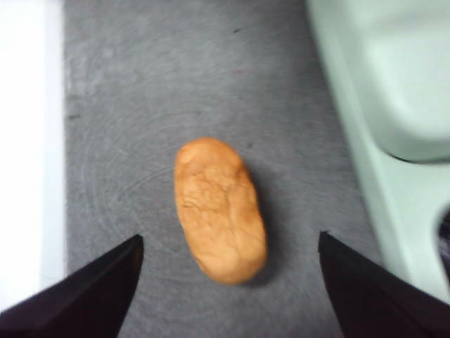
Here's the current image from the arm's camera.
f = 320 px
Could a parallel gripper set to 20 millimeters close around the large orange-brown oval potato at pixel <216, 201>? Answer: no
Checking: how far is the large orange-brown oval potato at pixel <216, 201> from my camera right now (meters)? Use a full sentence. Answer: Relative to the camera, the large orange-brown oval potato at pixel <216, 201> sits at a depth of 0.187 meters.
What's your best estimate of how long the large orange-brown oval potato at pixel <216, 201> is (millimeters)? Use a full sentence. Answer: Judging from the image, the large orange-brown oval potato at pixel <216, 201> is about 90 millimeters long.
